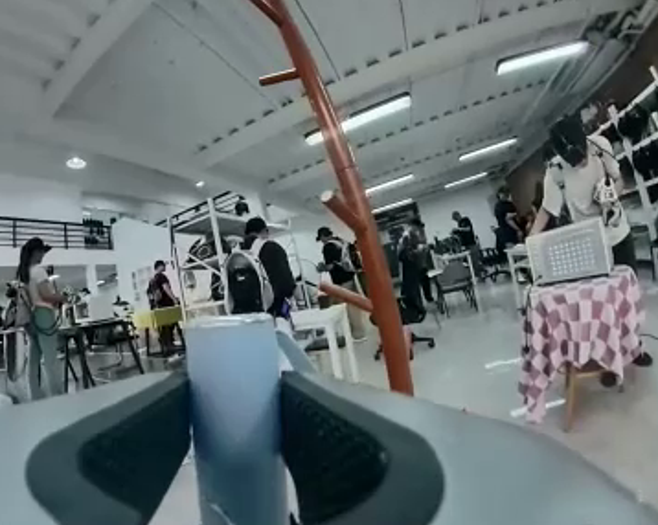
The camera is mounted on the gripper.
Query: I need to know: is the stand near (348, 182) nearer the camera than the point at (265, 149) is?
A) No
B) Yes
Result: B
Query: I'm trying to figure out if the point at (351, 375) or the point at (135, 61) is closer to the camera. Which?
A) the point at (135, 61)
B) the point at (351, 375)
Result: A
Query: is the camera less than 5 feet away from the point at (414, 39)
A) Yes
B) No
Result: B
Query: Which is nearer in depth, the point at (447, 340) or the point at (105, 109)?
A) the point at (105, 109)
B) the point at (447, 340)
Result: A
